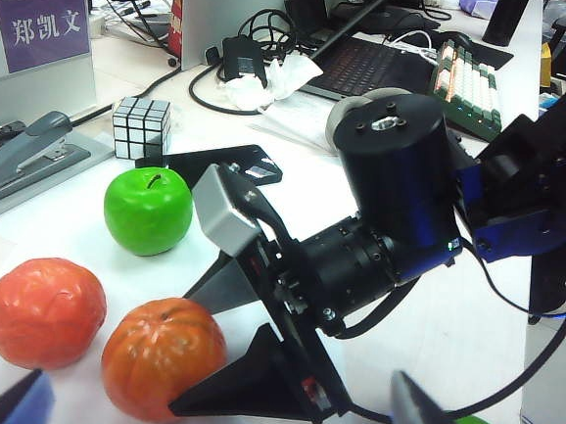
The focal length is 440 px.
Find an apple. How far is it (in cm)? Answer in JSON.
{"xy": [147, 200], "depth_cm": 38.2}
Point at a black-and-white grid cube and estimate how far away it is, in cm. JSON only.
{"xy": [140, 119], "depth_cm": 52.1}
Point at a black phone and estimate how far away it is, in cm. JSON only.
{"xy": [258, 167], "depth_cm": 55.3}
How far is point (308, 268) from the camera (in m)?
0.27
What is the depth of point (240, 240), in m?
0.23
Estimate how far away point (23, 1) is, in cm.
48.5
